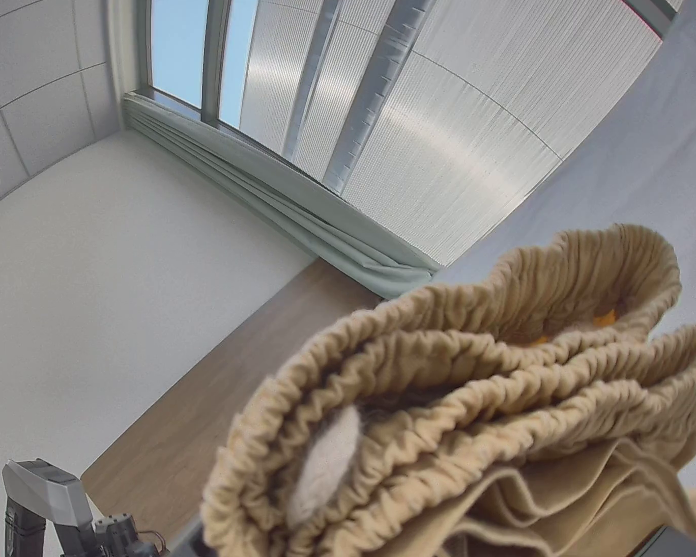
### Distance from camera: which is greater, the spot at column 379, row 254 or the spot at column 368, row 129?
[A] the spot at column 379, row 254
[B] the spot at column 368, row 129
[A]

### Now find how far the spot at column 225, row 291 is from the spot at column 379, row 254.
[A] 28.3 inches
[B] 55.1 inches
[A]

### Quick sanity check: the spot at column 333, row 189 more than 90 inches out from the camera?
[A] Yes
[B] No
[B]

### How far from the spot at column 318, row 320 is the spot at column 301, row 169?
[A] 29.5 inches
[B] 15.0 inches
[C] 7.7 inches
[A]

